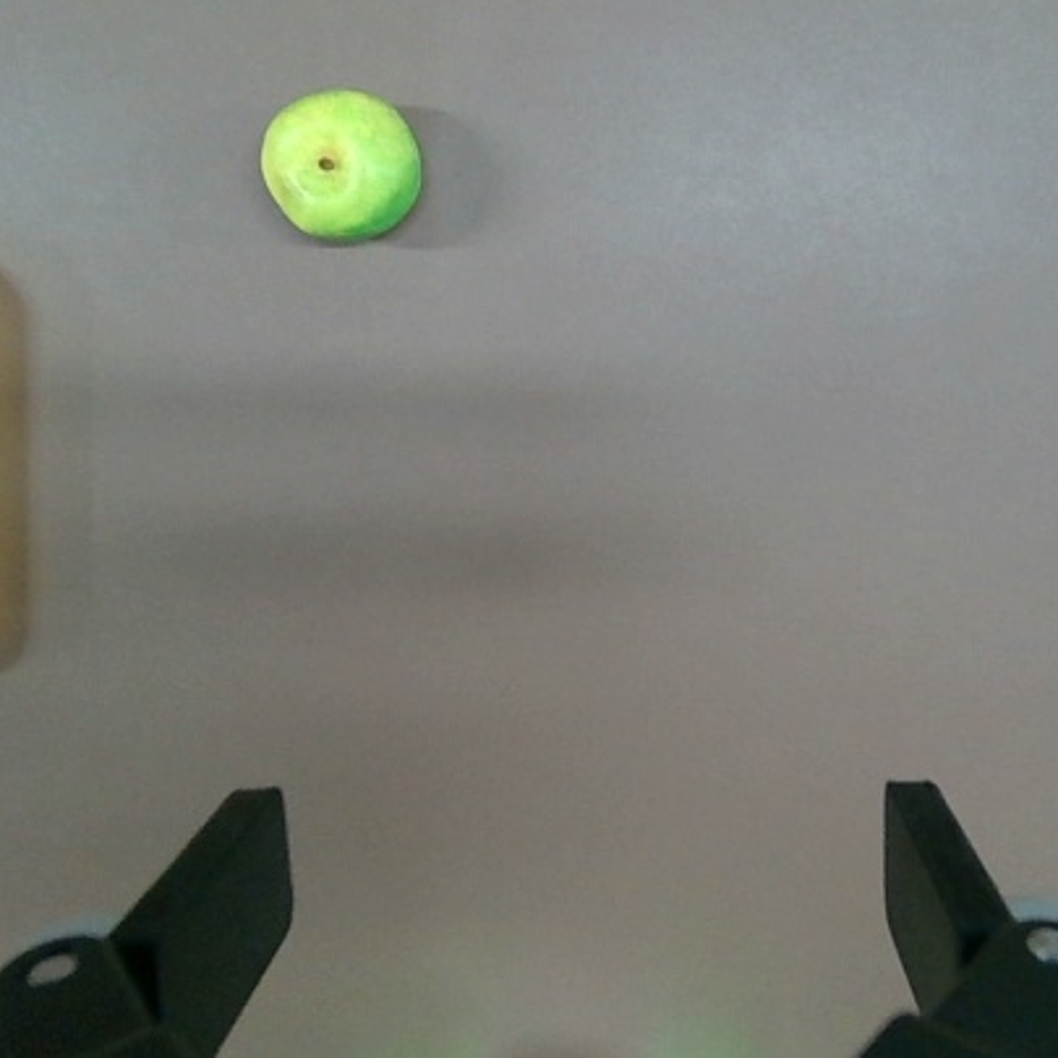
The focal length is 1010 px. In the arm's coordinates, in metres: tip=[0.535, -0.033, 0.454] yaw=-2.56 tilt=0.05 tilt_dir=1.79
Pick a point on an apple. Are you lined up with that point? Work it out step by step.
Apple: pixel (340, 168)
Going straight down, the gripper lands at: (640, 414)
Gap right in the picture ≈ -0.155 m
Gap up in the picture ≈ 0.141 m
Picture right, in the arm's axes = (cos(yaw), sin(yaw)) = (cos(-2.56), sin(-2.56)) = (-0.836, -0.549)
Picture up, in the arm's axes = (-sin(yaw), cos(yaw)) = (0.549, -0.836)
Move = gap right · picture right + gap up · picture up = -0.155 · (-0.836, -0.549) + 0.141 · (0.549, -0.836) = (0.207, -0.033) m
New position = tip + move = (0.535, -0.033) + (0.207, -0.033) = (0.742, -0.066) m
Length of the move = √(0.207² + (-0.033)²) = 0.210 m
Lined up (within 0.02 m)? 0.210 ≥ 0.02, so no
